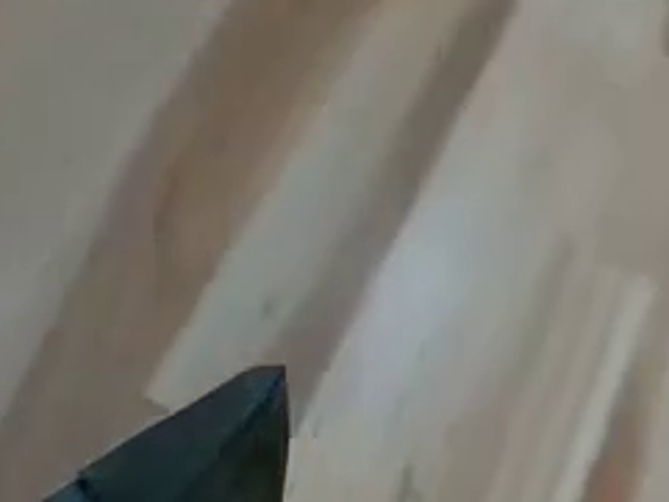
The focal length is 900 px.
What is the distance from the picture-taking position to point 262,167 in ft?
0.98

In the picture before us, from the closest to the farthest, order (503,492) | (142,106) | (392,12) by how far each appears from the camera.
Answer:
(503,492)
(142,106)
(392,12)

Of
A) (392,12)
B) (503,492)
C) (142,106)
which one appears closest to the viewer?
(503,492)

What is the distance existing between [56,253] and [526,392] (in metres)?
0.15

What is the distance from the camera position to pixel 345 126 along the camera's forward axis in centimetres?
30.9

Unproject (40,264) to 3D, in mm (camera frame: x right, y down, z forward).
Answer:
(-87, 4, 280)

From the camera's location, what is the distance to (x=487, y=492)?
0.28 metres

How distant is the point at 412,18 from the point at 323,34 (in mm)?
34

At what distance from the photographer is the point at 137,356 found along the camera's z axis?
274mm

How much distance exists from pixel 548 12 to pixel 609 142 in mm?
57

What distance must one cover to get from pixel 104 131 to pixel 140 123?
12mm

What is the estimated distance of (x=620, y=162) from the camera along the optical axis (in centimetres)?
32.0

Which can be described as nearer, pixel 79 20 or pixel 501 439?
pixel 501 439

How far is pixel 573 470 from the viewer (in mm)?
281

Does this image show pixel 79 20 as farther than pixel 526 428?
Yes

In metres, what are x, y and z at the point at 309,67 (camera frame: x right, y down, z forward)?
(-0.008, -0.063, 0.315)

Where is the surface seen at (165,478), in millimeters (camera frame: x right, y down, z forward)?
(-14, 19, 75)

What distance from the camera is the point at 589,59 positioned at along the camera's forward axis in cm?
33.3

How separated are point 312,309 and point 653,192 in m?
0.13

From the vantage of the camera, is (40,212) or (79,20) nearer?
(40,212)

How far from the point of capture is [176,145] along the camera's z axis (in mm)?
298

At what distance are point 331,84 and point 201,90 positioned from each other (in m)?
0.04

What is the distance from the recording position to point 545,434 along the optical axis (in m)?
0.28
